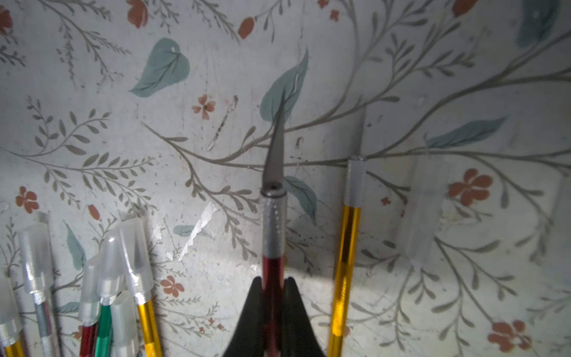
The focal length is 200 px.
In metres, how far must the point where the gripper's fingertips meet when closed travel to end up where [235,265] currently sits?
0.03

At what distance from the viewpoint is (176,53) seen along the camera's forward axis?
0.09 metres

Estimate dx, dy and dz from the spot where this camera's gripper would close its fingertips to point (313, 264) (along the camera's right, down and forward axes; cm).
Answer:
(1.8, -0.7, 1.0)

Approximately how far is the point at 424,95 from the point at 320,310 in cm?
11.0

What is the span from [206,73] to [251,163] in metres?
0.04

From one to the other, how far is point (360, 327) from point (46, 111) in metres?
0.20

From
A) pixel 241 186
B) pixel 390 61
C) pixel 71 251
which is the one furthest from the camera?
pixel 71 251

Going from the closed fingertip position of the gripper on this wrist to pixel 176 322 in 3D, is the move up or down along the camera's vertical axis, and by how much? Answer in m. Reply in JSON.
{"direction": "down", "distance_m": 0.036}

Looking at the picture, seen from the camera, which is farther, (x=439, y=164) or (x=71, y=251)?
(x=71, y=251)

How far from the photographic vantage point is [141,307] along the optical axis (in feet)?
0.39

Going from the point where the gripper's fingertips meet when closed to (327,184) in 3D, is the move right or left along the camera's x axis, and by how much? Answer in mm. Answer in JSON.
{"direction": "right", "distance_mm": 23}

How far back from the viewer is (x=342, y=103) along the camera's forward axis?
8.7cm

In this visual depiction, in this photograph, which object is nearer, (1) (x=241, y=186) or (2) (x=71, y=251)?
(1) (x=241, y=186)

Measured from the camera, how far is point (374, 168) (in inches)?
3.58

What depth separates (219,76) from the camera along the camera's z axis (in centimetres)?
9.3

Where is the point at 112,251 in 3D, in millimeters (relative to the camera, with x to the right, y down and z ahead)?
(-90, 39, 109)

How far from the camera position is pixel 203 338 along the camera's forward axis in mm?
127

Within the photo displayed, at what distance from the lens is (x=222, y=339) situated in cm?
12.5

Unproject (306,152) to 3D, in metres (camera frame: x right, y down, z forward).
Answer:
(0.014, -0.010, 0.094)

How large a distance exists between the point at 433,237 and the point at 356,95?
7.1 centimetres

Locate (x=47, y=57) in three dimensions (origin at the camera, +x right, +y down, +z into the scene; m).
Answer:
(-0.119, -0.057, 0.103)

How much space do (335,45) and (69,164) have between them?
0.15 meters

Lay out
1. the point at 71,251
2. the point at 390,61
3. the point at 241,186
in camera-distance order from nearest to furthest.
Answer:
the point at 390,61
the point at 241,186
the point at 71,251

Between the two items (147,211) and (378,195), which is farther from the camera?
(147,211)

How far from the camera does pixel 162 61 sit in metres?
0.10

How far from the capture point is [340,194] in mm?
95
